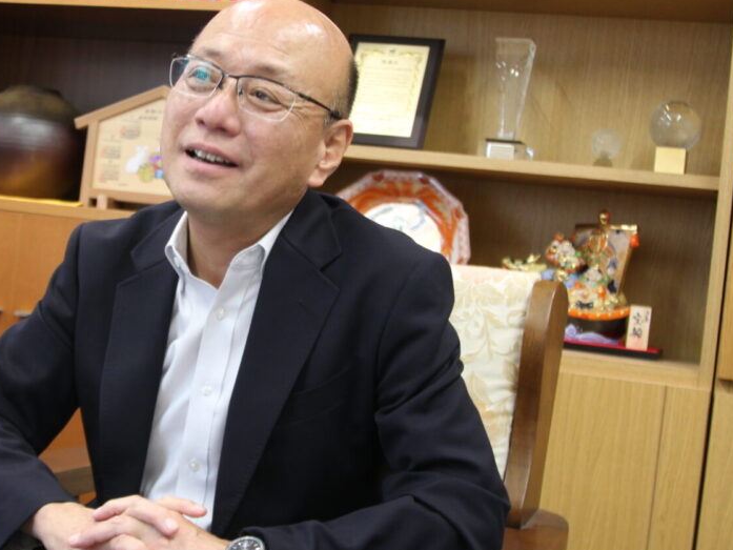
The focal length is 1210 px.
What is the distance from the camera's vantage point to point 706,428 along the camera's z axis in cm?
243

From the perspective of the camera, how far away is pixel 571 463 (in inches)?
97.9

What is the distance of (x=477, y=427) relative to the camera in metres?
1.45

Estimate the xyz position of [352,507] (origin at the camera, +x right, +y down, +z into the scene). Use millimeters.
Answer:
(-18, 283, 1494)

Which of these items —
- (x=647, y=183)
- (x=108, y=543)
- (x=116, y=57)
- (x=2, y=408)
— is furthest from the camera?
(x=116, y=57)

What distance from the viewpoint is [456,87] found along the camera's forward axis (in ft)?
9.81

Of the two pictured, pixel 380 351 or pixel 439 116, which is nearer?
pixel 380 351

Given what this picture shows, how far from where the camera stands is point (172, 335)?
5.00ft

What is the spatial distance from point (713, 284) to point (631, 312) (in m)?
0.28

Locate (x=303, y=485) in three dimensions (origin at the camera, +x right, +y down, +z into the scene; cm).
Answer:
(-8, 25, 144)

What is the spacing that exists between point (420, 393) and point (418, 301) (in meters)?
0.12

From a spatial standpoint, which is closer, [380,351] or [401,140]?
[380,351]

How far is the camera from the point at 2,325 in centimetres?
275

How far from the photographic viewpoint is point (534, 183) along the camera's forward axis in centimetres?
294

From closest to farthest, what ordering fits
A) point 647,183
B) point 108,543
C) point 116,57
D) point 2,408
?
point 108,543
point 2,408
point 647,183
point 116,57

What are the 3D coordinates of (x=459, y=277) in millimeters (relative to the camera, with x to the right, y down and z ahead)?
(139, 3, 1875)

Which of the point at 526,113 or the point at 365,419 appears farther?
the point at 526,113

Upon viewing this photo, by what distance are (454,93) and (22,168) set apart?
3.51 feet

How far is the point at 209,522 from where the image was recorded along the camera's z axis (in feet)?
4.74

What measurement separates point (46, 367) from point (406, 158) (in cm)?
129

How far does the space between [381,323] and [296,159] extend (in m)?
0.23

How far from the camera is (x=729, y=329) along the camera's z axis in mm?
2405

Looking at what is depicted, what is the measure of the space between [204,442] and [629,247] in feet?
4.99
